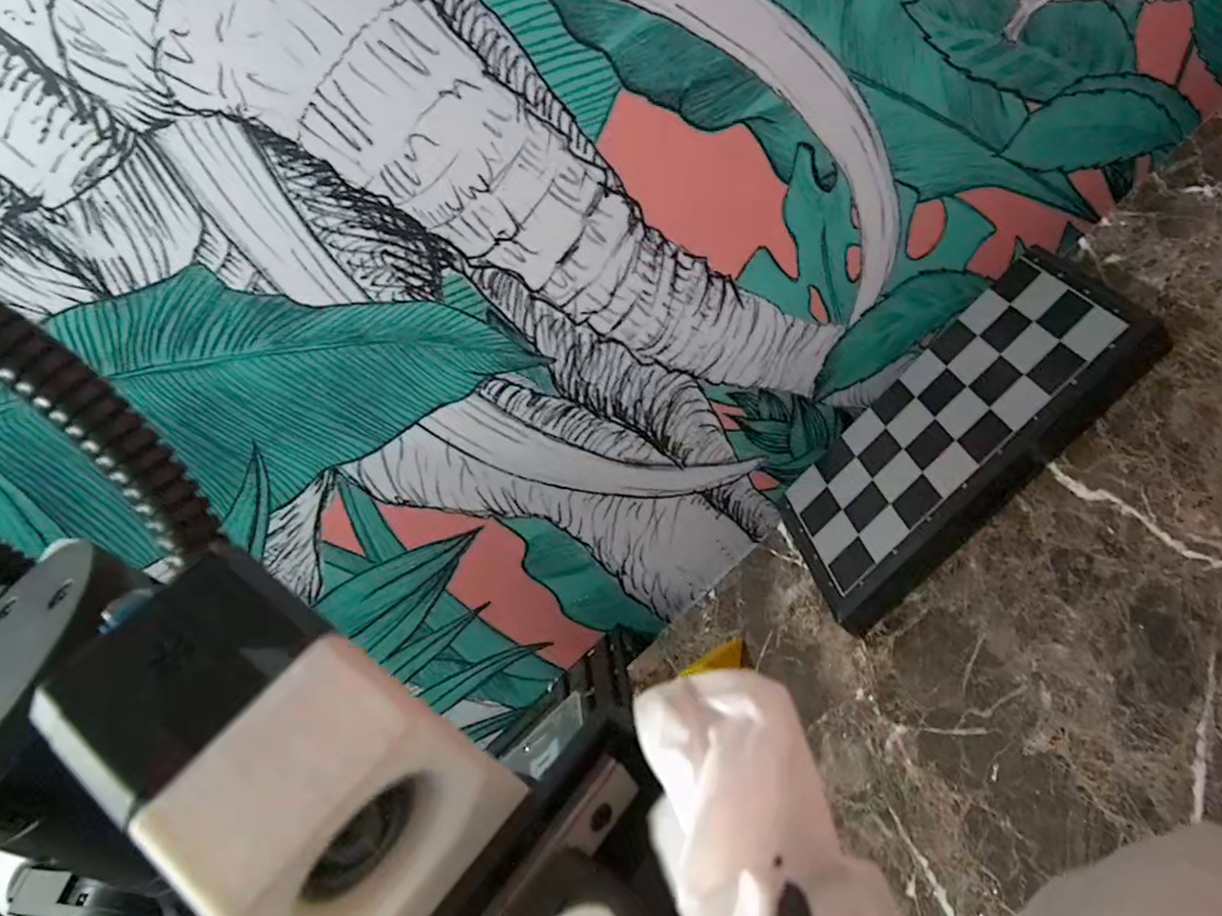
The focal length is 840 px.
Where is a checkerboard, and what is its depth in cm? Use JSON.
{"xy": [1042, 347], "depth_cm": 58.6}
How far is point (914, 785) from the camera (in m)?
0.515
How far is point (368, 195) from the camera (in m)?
0.547
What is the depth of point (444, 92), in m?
0.529
